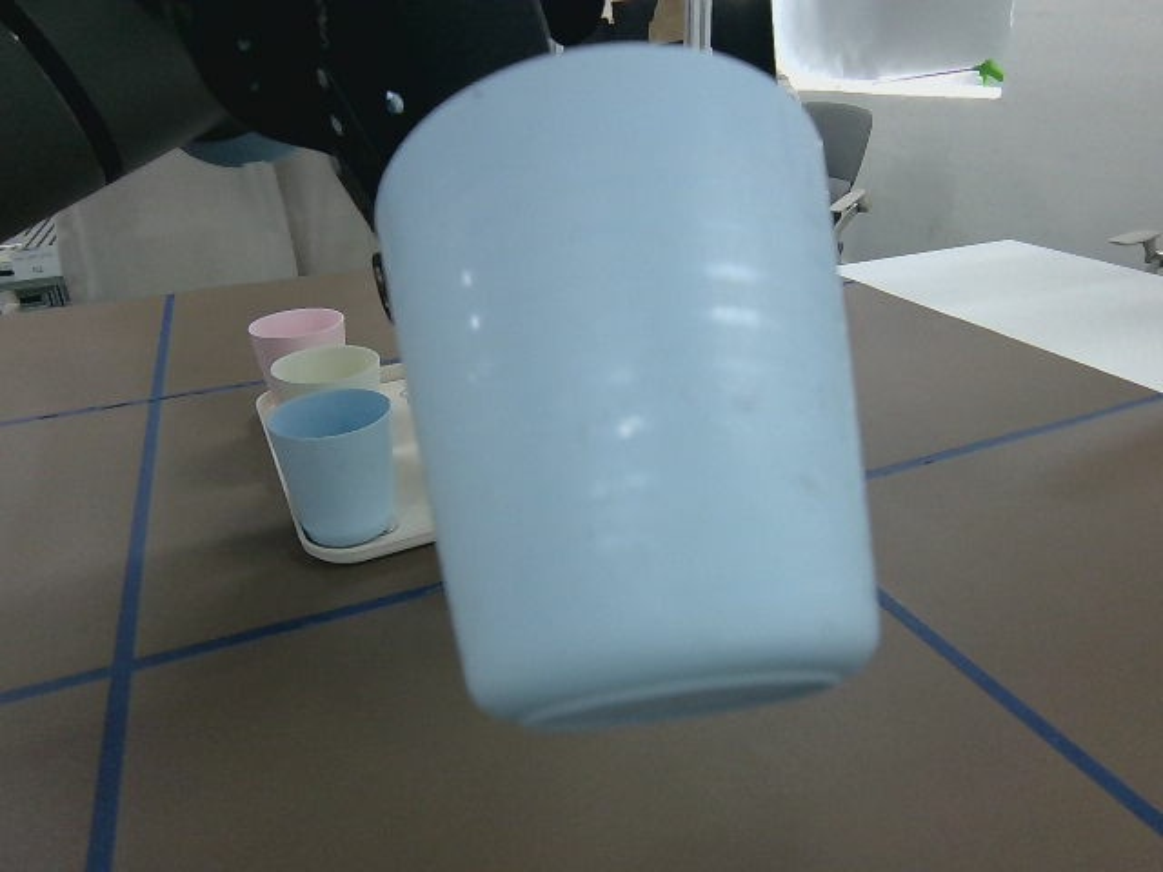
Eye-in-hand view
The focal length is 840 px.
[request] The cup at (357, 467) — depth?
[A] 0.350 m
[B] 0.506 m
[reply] B
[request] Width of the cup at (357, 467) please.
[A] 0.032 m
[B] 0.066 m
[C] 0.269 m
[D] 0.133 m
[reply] B
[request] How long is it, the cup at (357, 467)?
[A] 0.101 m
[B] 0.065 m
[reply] A
